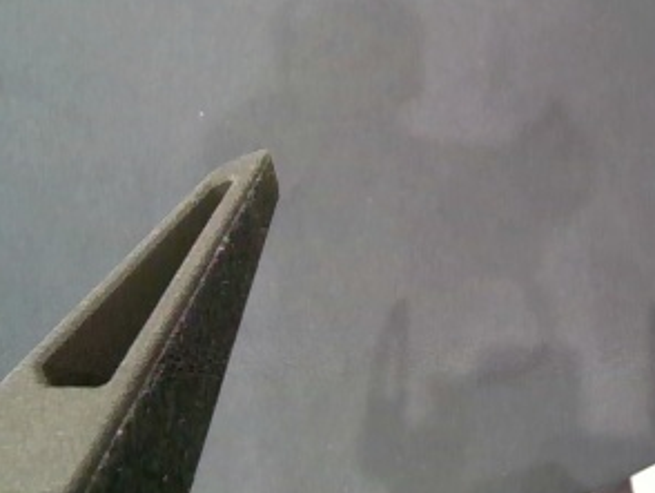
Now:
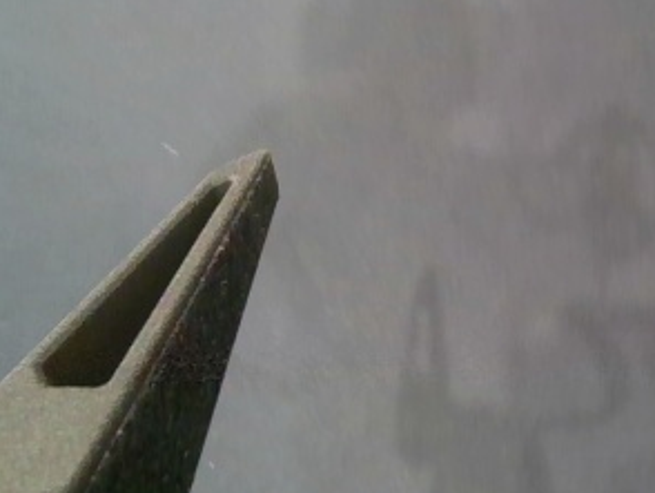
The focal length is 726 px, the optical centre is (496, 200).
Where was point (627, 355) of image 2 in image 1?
[565, 353]
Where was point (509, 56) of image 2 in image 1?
[501, 86]
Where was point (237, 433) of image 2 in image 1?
hidden
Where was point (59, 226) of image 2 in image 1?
[77, 171]
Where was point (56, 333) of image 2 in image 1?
on the gripper
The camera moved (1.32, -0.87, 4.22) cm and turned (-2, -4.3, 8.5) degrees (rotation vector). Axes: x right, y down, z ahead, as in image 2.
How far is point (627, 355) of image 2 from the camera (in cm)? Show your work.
In image 1: (565, 353)
Lens distortion: small
Without the rotation = (565, 353) rotated by (2, 4.3, -8.5) degrees = (640, 312)
Shift in y = 312 − 355 = -43 px
Pixels from centre = 312 − 200 = 112 px
Depth = (focal length × move down − pixels from centre × move ahead) / shift = (726 × (-0.87) − 112 × 4.22) / (-43) = (-631.62 − 472.64) / (-43) = -1104.26 / (-43) = 25.7 cm
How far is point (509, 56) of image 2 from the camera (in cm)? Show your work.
In image 1: (501, 86)
Lens distortion: small
Without the rotation = (501, 86) rotated by (2, 4.3, -8.5) degrees = (537, 56)
Shift in x = 537 − 509 = 28 px
Pixels from centre = 537 − 496 = 41 px
Depth = (focal length × move right − pixels from centre × move ahead) / shift = (726 × 1.32 − 41 × 4.22) / 28 = (958.32 − 173.02) / 28 = 785.3 / 28 = 28.0 cm
